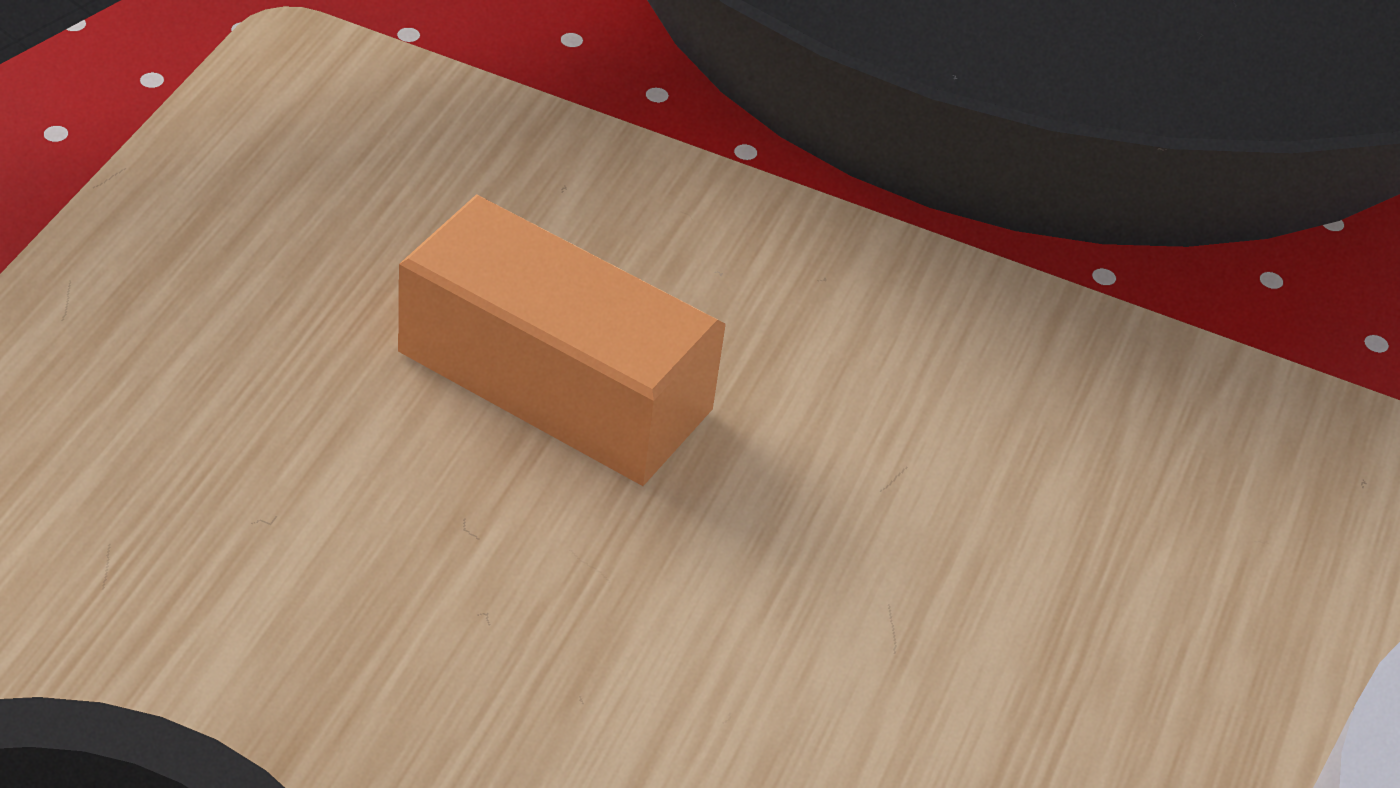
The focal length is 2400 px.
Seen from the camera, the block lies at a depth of 39 centimetres.
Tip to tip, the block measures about 6 centimetres.
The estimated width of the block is 3 centimetres.
